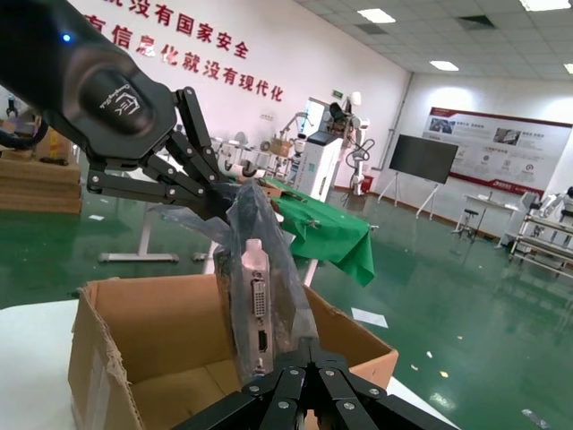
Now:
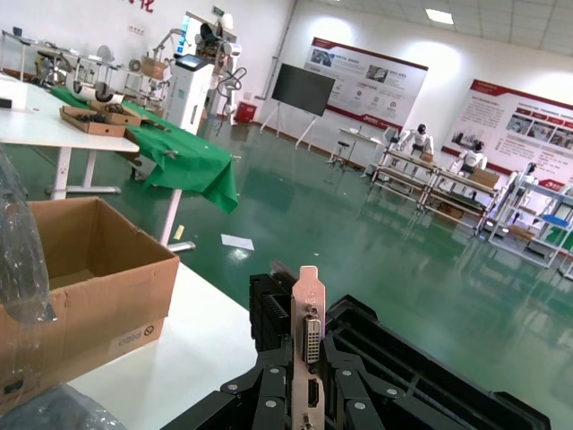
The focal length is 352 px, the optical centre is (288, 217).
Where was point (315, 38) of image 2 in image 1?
[433, 108]
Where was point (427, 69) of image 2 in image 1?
[570, 126]
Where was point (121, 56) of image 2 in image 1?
[253, 140]
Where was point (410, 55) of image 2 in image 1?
[548, 114]
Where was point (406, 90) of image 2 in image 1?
[544, 150]
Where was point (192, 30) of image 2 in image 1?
[314, 112]
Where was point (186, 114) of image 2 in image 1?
[315, 185]
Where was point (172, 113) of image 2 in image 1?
[302, 185]
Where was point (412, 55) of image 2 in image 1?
[550, 113]
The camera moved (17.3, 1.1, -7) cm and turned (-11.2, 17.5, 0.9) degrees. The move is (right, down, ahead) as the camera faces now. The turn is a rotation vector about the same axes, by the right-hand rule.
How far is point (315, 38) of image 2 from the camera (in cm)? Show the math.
Same point in image 1: (433, 108)
Lens distortion: small
Corrected for the turn = (433, 108) rotated by (11.2, -17.5, -0.9) degrees = (322, 37)
Disparity in x = 322 − 315 = 7 px, too small to triangulate
Estimated depth ≈ 723.0 cm
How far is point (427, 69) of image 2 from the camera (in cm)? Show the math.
Same point in image 1: (570, 126)
Lens distortion: small
Corrected for the turn = (570, 126) rotated by (11.2, -17.5, -0.9) degrees = (435, 67)
Disparity in x = 435 − 427 = 8 px, too small to triangulate
Estimated depth ≈ 629.3 cm
